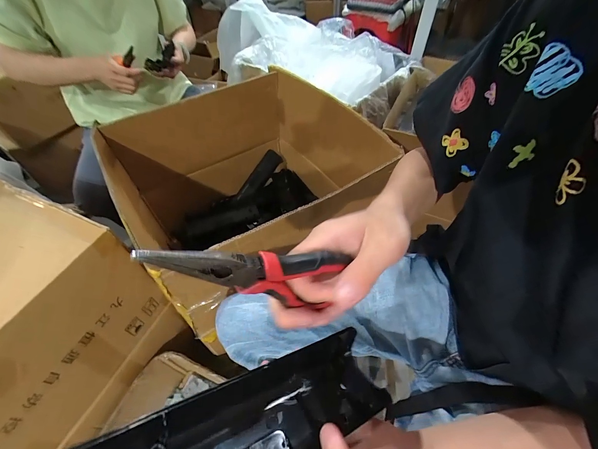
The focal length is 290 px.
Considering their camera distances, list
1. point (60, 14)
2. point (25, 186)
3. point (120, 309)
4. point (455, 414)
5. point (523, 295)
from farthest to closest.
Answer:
point (25, 186)
point (60, 14)
point (120, 309)
point (455, 414)
point (523, 295)

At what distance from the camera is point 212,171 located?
3.295 ft

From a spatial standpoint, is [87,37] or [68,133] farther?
[68,133]

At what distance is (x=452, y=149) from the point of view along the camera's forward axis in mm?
316

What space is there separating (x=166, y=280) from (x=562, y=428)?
0.49 metres

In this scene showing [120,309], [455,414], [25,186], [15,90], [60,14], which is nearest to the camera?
[455,414]

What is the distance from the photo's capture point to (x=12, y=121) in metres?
1.08

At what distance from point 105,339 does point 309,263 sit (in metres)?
0.54

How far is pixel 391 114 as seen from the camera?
0.75 metres

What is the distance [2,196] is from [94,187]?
0.24 metres

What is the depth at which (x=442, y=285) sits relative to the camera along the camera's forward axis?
1.357 ft

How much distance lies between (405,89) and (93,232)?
84.1 centimetres

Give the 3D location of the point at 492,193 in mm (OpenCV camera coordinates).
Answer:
(179, -29, 263)

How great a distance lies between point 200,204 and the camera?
1050 millimetres

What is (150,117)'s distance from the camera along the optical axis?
78.1 centimetres

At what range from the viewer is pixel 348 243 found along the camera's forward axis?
0.683 ft

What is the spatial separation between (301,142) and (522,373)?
0.75 meters

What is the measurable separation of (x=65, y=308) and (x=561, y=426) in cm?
64.2

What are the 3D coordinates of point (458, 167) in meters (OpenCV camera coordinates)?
(0.181, -0.065, 0.325)

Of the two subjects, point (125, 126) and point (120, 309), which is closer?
point (120, 309)

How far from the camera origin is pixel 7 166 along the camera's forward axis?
845mm

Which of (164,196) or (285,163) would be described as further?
(285,163)

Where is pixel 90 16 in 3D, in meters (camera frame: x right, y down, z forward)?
(-0.552, -0.549, 0.753)
